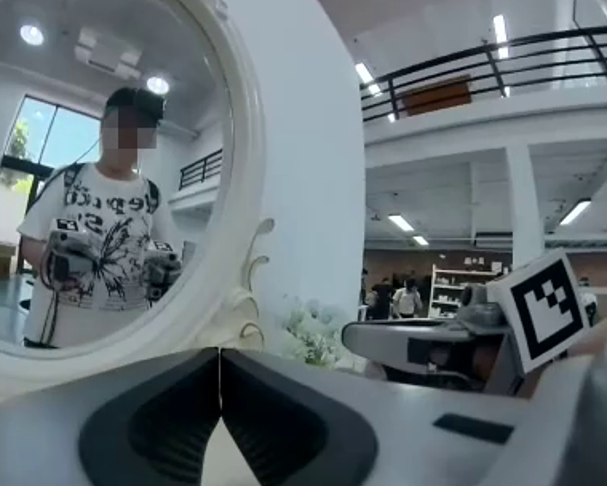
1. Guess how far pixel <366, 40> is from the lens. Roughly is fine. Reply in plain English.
The distance between the lens and pixel <366, 40> is 330 cm.
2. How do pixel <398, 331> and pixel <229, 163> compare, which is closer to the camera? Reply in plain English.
Of pixel <398, 331> and pixel <229, 163>, nearest the camera position is pixel <398, 331>.
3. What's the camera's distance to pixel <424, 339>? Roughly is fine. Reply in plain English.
Relative to the camera, pixel <424, 339> sits at a depth of 19 cm.
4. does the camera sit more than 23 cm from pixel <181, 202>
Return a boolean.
True
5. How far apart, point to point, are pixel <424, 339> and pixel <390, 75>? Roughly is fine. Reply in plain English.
Taking depth into account, pixel <424, 339> and pixel <390, 75> are 394 cm apart.
